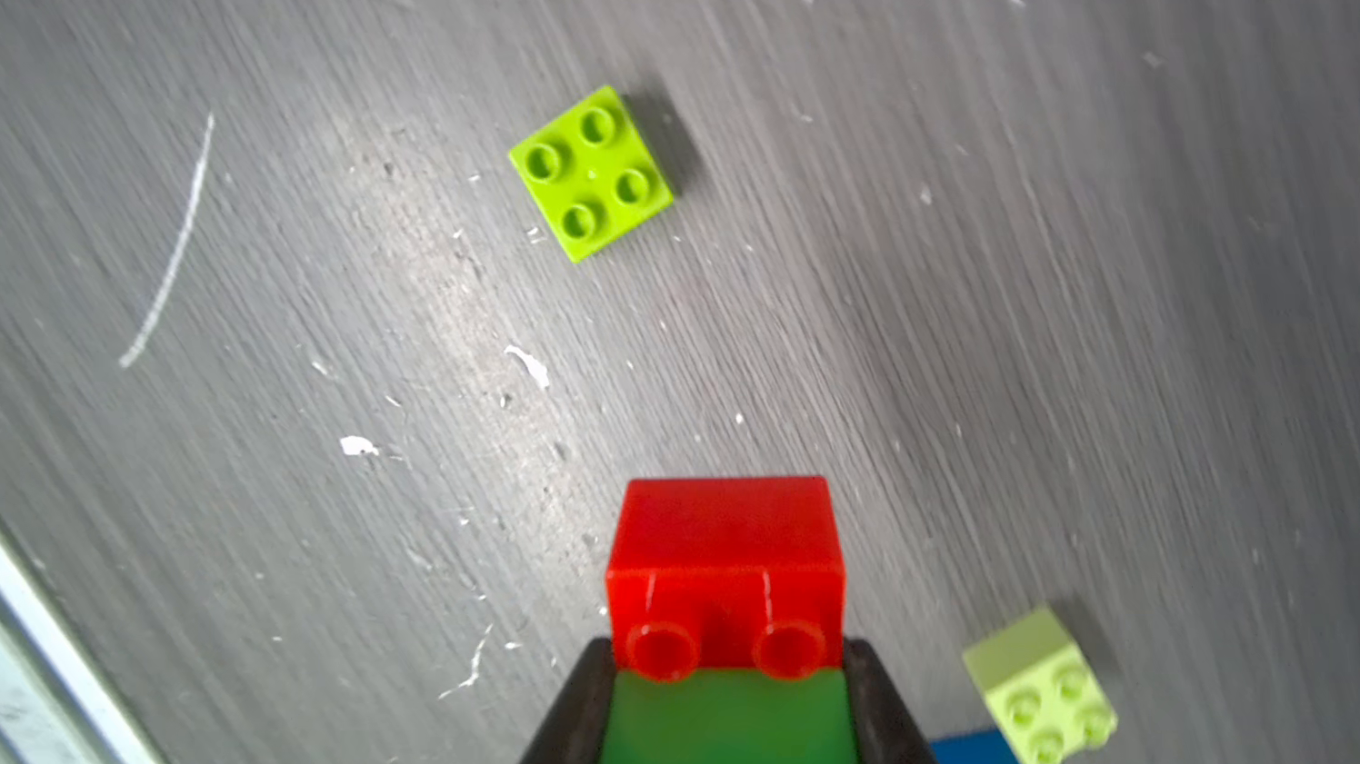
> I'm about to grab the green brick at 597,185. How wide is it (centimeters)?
3.1 centimeters.
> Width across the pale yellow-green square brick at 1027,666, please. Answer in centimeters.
3.2 centimeters.
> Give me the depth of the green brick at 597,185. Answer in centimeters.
15.7 centimeters.
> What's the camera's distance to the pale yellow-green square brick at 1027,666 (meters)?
0.188 meters.
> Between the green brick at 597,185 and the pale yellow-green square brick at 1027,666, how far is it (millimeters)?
184 millimeters.
